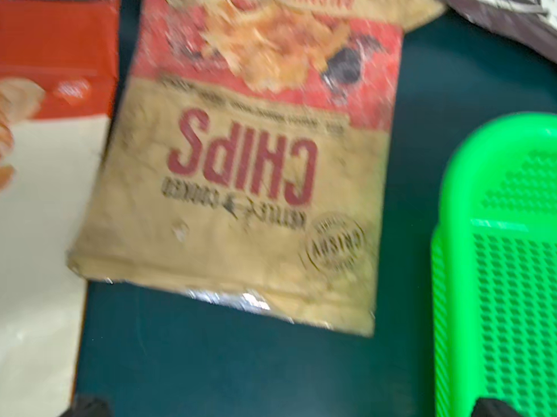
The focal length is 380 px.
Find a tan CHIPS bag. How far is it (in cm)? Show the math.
Location: (235, 213)
Opposite edges: (130, 79), (389, 139)
Apparent span = sqrt((389 - 130)**2 + (139 - 79)**2) = 266 px
True span ~ 20.3 cm
Depth = focal length * true span / apparent span = 380 * 20.3 / 266 = 29.0 cm
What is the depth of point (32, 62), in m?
0.283
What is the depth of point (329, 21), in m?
0.305
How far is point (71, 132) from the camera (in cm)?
27.8
